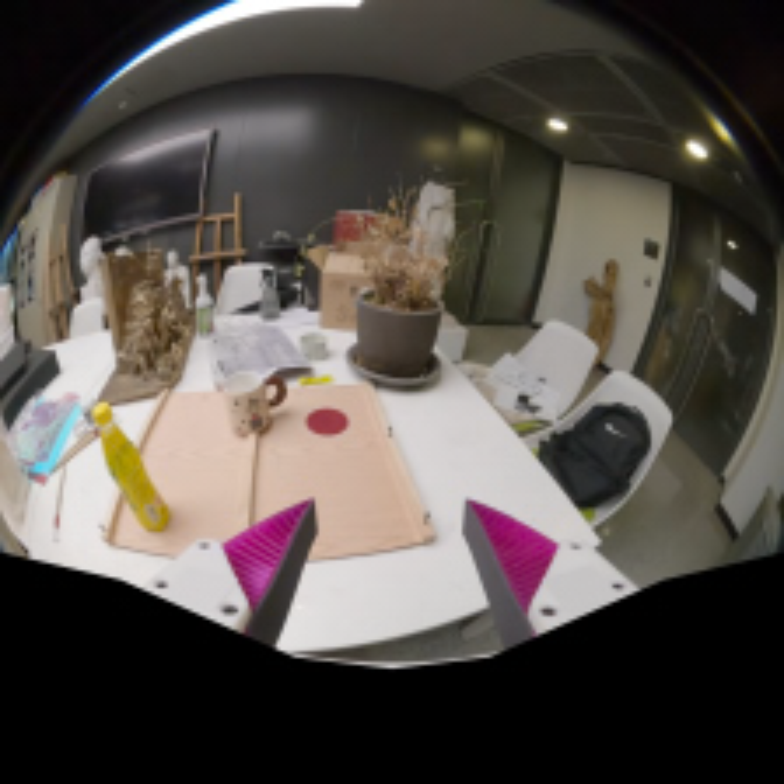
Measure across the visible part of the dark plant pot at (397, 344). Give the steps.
Actual size ≈ 18.9 cm
Opposite edges: (359, 332), (431, 346)
Apparent size = sqrt((431 - 359)^2 + (346 - 332)^2) = 73 px
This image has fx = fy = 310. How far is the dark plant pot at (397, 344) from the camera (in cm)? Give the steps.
Depth = focal length * actual size / apparent size = 310 * 18.9 / 73 = 80.3 cm
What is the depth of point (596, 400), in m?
1.06
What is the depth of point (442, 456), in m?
0.61
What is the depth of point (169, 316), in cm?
70.6
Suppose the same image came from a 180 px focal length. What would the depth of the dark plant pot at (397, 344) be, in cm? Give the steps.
Depth = focal length * actual size / apparent size = 180 * 18.9 / 73 = 46.6 cm
